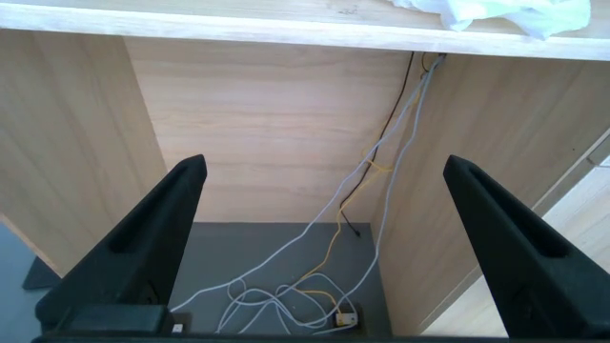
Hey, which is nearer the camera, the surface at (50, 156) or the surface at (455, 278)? That's the surface at (50, 156).
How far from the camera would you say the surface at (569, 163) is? Looks like 44.2 centimetres.
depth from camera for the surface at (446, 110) Around 74.5 centimetres.
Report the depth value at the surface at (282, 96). 87.5 centimetres or so.
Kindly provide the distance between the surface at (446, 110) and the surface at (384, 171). It comes to 35.9 centimetres.
